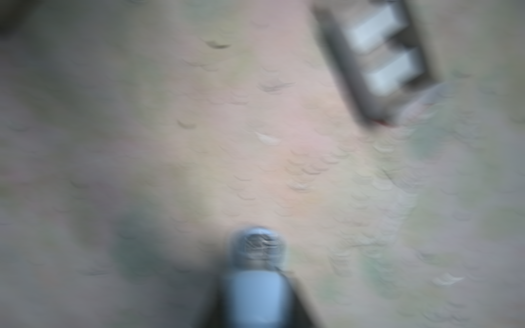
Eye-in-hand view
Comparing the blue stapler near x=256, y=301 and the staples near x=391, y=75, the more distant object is the staples.
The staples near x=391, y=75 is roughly 0.5 inches across.
